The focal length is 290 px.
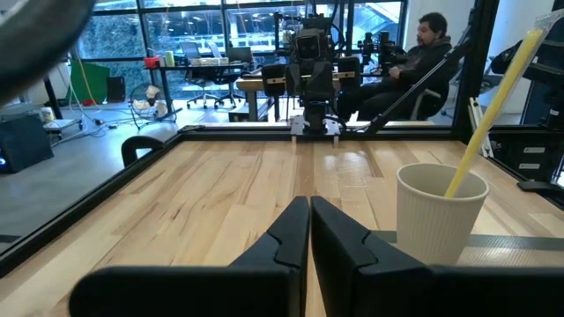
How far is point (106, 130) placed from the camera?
165.77 inches

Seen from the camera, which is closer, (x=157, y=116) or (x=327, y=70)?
(x=327, y=70)

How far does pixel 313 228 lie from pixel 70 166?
3.708 meters

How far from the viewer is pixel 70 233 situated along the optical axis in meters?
0.416

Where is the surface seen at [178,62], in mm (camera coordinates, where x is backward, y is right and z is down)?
(-3947, -1469, -1381)

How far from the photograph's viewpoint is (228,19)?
387.1 cm

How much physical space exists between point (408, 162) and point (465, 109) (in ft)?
0.791

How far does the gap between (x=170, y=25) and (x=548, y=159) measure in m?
4.349

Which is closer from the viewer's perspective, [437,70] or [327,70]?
[327,70]

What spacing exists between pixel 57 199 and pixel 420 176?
9.596 ft

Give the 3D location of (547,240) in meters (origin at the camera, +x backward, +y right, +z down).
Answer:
(-0.366, 0.341, 0.103)

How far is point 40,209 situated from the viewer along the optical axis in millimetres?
2234

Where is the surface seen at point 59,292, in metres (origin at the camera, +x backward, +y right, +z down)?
(-0.321, -0.256, 0.150)

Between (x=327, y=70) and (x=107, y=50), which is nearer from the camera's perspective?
(x=327, y=70)

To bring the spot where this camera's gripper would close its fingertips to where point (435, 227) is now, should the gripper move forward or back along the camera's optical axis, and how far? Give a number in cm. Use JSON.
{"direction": "forward", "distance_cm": 16.5}

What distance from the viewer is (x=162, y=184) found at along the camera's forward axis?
558 mm

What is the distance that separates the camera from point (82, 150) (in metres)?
3.493

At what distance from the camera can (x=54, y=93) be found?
160.12 inches

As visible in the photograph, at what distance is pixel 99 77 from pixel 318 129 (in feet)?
14.792

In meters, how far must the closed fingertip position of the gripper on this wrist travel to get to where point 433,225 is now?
0.217

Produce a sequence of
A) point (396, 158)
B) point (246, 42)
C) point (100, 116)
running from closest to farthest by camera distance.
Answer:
point (396, 158) → point (246, 42) → point (100, 116)

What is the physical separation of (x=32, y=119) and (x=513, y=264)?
414.1 centimetres

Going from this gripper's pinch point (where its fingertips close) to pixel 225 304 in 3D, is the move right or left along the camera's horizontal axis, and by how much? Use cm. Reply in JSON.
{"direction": "left", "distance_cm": 1.8}

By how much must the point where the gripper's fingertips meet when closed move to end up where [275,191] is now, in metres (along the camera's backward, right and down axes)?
(-0.406, -0.026, 0.035)

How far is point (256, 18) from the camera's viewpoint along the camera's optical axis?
3864mm

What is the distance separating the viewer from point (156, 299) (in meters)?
0.036

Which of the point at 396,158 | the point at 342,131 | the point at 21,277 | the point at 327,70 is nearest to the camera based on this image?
the point at 21,277
